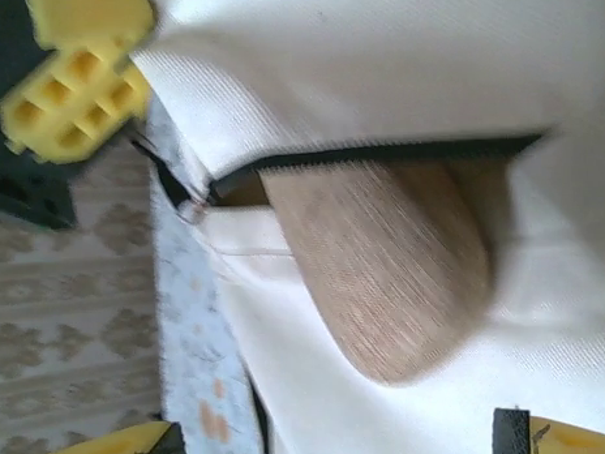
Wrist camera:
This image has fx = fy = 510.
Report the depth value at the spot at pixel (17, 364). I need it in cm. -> 63.3cm.
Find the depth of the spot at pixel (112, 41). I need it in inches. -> 6.8in, roughly.
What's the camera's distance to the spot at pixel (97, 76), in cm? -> That's 17.9cm.
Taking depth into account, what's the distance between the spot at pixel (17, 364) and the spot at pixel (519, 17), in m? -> About 0.686m.
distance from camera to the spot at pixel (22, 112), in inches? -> About 6.8in.
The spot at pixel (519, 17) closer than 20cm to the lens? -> Yes
